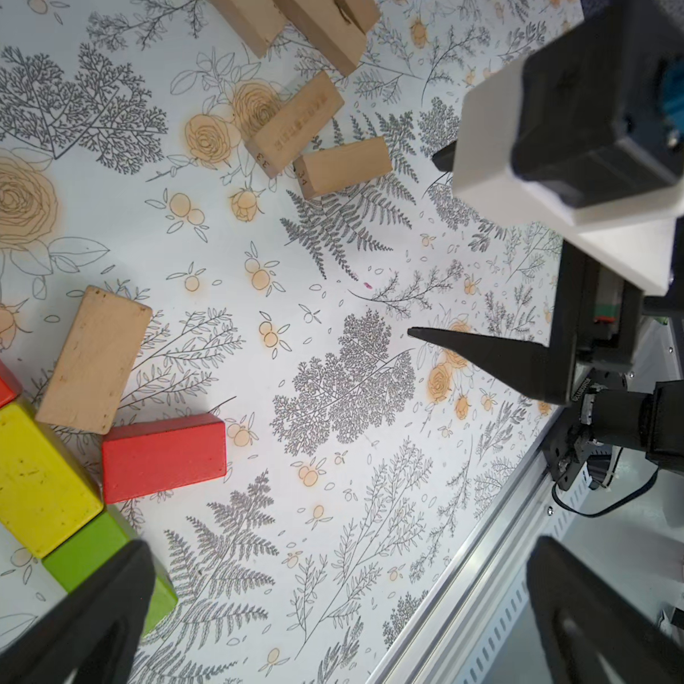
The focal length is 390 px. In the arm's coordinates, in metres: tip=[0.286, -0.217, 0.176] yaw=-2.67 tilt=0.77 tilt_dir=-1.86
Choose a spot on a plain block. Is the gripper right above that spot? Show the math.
Plain block: at (101, 346)
Where the gripper would land: (198, 455)
Offset right in the image ≈ -0.045 m
Offset up in the image ≈ 0.052 m
Image right, in the arm's axes = (cos(yaw), sin(yaw)) = (cos(-2.67), sin(-2.67)) = (-0.891, -0.454)
Image up, in the arm's axes = (-sin(yaw), cos(yaw)) = (0.454, -0.891)
Move = offset right × image right + offset up × image up = -0.045 × (-0.891, -0.454) + 0.052 × (0.454, -0.891) = (0.064, -0.026) m
Target = tip + move = (0.286, -0.217) + (0.064, -0.026) = (0.350, -0.243) m
Distance to move = √(0.064² + (-0.026)²) = 0.069 m
Lined up (within 0.02 m)? 0.069 ≥ 0.02, so no
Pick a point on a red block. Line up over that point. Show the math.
Red block: at (170, 453)
Where the gripper would land: (198, 455)
Offset right in the image ≈ -0.013 m
Offset up in the image ≈ 0.002 m
Image right, in the arm's axes = (cos(yaw), sin(yaw)) = (cos(-2.67), sin(-2.67)) = (-0.891, -0.454)
Image up, in the arm's axes = (-sin(yaw), cos(yaw)) = (0.454, -0.891)
Move = offset right × image right + offset up × image up = -0.013 × (-0.891, -0.454) + 0.002 × (0.454, -0.891) = (0.012, 0.004) m
Target = tip + move = (0.286, -0.217) + (0.012, 0.004) = (0.298, -0.213) m
Distance to move = √(0.012² + 0.004²) = 0.013 m
Lined up already (within 0.02 m)? 0.013 < 0.02, so yes
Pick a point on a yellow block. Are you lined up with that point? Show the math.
Yellow block: at (10, 458)
Where the gripper would land: (198, 455)
Offset right in the image ≈ -0.077 m
Offset up in the image ≈ 0.008 m
Image right, in the arm's axes = (cos(yaw), sin(yaw)) = (cos(-2.67), sin(-2.67)) = (-0.891, -0.454)
Image up, in the arm's axes = (-sin(yaw), cos(yaw)) = (0.454, -0.891)
Move = offset right × image right + offset up × image up = -0.077 × (-0.891, -0.454) + 0.008 × (0.454, -0.891) = (0.072, 0.028) m
Target = tip + move = (0.286, -0.217) + (0.072, 0.028) = (0.358, -0.189) m
Distance to move = √(0.072² + 0.028²) = 0.077 m
Lined up (within 0.02 m)? 0.077 ≥ 0.02, so no
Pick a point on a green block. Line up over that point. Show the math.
Green block: at (105, 534)
Where the gripper would land: (198, 455)
Offset right in the image ≈ -0.041 m
Offset up in the image ≈ -0.030 m
Image right, in the arm's axes = (cos(yaw), sin(yaw)) = (cos(-2.67), sin(-2.67)) = (-0.891, -0.454)
Image up, in the arm's axes = (-sin(yaw), cos(yaw)) = (0.454, -0.891)
Move = offset right × image right + offset up × image up = -0.041 × (-0.891, -0.454) + (-0.030) × (0.454, -0.891) = (0.023, 0.045) m
Target = tip + move = (0.286, -0.217) + (0.023, 0.045) = (0.309, -0.172) m
Distance to move = √(0.023² + 0.045²) = 0.051 m
Lined up already (within 0.02 m)? 0.051 ≥ 0.02, so no
